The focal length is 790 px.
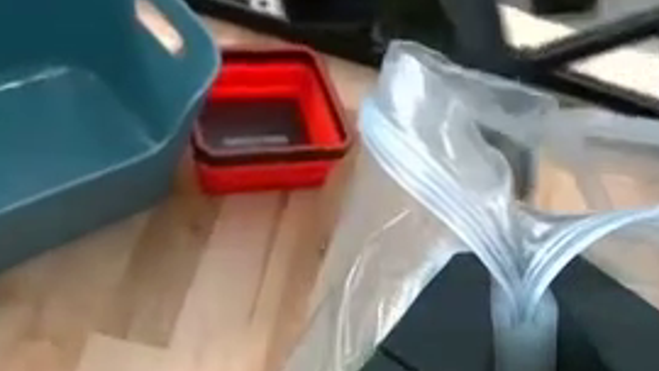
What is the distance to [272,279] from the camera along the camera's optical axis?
56.3cm

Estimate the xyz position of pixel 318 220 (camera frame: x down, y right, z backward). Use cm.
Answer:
(2.6, -0.6, -60.7)

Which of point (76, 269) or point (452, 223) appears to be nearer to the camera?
point (452, 223)

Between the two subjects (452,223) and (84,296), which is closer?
(452,223)

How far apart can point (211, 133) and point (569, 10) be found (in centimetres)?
41.1

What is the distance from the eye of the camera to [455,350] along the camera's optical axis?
0.073 m

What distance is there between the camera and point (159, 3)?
0.558 meters

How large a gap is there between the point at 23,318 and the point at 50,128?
157mm

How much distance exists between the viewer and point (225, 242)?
0.575 meters

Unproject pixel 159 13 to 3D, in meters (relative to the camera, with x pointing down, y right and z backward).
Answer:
(-0.120, -0.115, -0.565)

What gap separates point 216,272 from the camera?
1.831ft

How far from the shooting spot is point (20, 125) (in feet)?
1.965

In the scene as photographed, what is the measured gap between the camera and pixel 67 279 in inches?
20.90

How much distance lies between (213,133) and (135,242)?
0.359 feet

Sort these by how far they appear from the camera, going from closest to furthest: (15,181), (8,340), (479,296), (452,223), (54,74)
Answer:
(479,296) → (452,223) → (8,340) → (15,181) → (54,74)

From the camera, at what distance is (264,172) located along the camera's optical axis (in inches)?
23.27

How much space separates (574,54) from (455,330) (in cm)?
67.3
